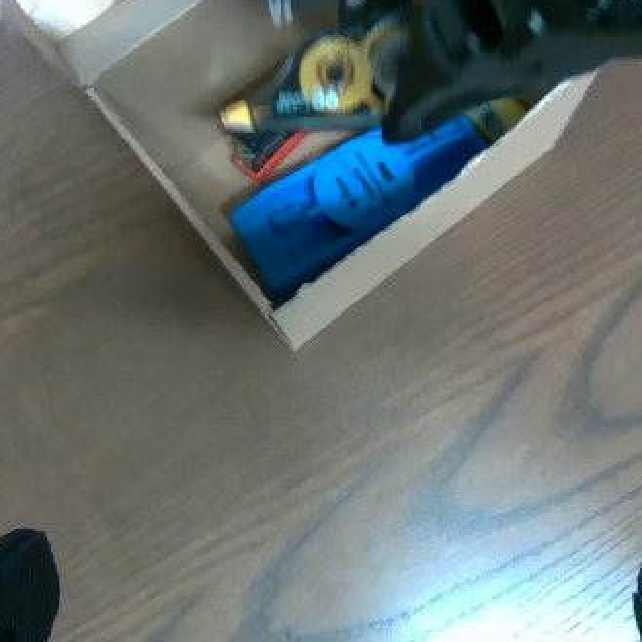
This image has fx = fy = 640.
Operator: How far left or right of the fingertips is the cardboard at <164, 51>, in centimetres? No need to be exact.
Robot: 11 cm to the left
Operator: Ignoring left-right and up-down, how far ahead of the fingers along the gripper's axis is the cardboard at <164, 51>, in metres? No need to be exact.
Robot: 0.36 m
